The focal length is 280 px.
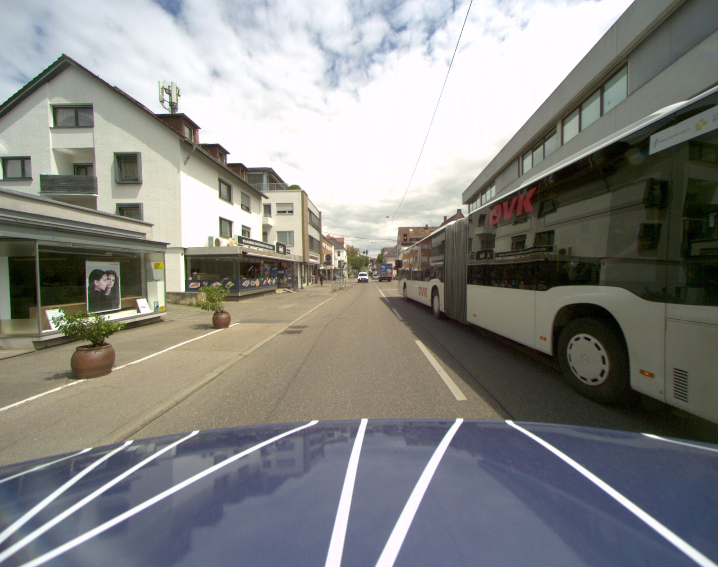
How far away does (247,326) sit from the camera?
9133mm

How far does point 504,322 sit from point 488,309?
636 millimetres

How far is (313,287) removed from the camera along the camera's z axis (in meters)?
32.3

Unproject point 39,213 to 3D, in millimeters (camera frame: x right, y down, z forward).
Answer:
(-6926, -1522, 6264)

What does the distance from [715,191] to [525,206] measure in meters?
2.04

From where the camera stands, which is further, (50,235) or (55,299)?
(55,299)

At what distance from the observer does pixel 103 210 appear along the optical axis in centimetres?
1528

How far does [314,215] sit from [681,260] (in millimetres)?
38818

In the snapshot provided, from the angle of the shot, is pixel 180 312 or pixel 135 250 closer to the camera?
pixel 135 250

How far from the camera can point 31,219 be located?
6109 millimetres

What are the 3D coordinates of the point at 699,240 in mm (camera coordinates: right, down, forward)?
(2703, -337, 2162)

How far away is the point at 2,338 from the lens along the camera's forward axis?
224 inches

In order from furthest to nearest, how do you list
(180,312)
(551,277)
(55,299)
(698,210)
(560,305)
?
(180,312) → (55,299) → (551,277) → (560,305) → (698,210)

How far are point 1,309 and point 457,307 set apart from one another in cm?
964

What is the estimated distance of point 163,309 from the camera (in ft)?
29.7

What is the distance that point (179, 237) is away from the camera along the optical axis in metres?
15.2

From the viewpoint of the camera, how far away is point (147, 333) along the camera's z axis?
8.13m

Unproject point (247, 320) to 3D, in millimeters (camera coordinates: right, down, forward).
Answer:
(-3953, 1321, 10192)

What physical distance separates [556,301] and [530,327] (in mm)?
690

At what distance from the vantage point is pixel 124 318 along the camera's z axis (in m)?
8.00

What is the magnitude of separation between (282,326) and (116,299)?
14.4 feet

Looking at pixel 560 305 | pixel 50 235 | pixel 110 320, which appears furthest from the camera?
pixel 110 320

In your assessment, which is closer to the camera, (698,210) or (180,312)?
(698,210)
